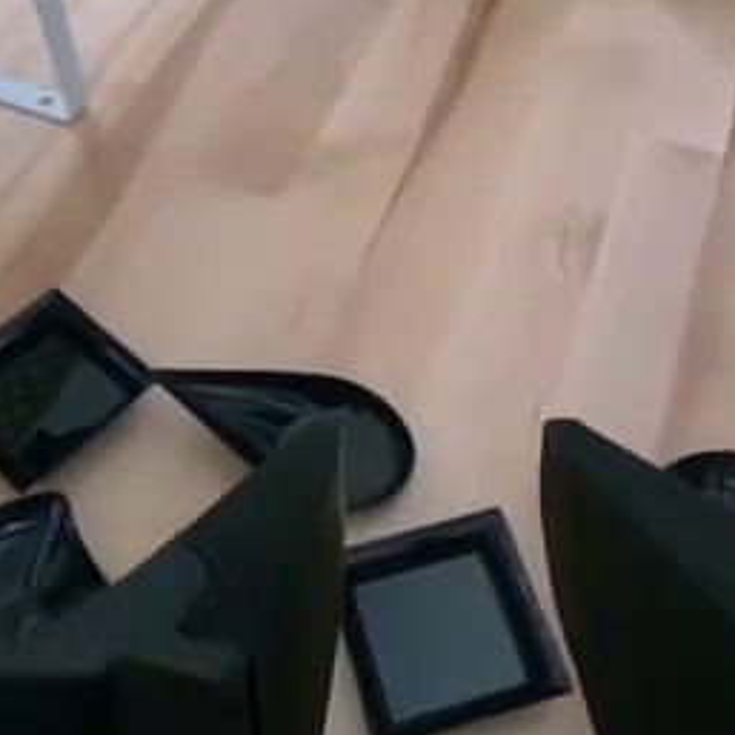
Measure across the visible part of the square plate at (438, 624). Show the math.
Actual span ~ 6.1 cm
Opposite edges: (413, 531), (472, 719)
Span in the image = sqrt((472 - 413)**2 + (719 - 531)**2) = 197 px
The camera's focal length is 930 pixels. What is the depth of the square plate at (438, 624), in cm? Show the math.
Distance = focal length * actual span / span in the image = 930 * 6.1 / 197 = 28.8 cm
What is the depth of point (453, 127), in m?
0.45
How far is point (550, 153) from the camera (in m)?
0.45
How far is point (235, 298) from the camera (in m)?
0.39
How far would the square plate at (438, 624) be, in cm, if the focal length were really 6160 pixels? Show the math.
Distance = focal length * actual span / span in the image = 6160 * 6.1 / 197 = 190.7 cm
